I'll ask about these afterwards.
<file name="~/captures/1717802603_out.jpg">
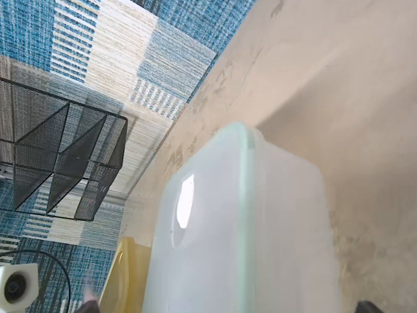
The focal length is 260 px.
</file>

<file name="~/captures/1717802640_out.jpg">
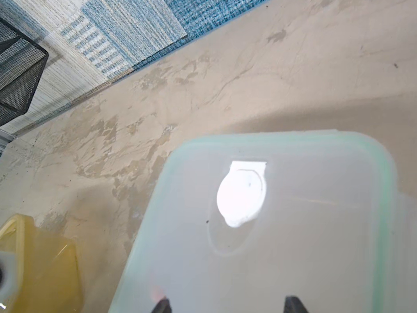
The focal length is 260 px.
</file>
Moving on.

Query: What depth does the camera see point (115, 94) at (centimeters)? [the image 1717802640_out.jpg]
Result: Approximately 47.3 cm
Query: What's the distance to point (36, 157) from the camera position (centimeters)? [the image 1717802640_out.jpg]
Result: Approximately 56.2 cm
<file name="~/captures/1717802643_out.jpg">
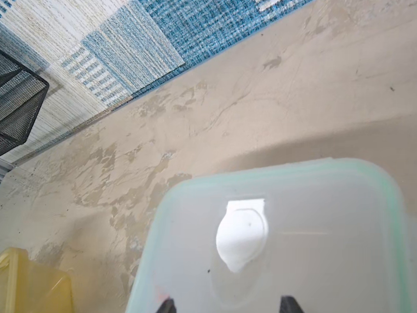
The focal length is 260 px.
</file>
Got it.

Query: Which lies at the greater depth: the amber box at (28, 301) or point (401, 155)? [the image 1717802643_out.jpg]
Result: The amber box at (28, 301)
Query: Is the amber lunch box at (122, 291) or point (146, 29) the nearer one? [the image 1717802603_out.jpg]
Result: The amber lunch box at (122, 291)
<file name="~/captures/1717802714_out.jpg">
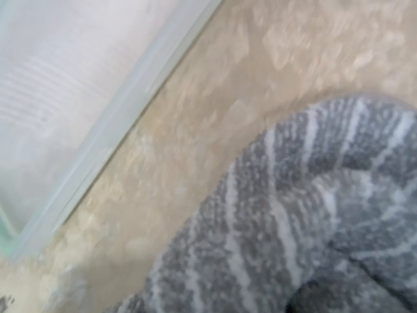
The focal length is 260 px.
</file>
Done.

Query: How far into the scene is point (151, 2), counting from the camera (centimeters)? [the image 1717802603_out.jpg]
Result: Approximately 42.9 cm
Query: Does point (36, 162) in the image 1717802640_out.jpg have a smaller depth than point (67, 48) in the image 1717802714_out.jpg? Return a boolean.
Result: False
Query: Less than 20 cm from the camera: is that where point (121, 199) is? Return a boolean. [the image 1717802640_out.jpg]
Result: False
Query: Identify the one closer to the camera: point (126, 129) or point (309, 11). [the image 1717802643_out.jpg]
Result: Point (309, 11)
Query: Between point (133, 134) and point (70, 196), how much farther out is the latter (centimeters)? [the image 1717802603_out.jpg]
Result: Approximately 12.7 cm
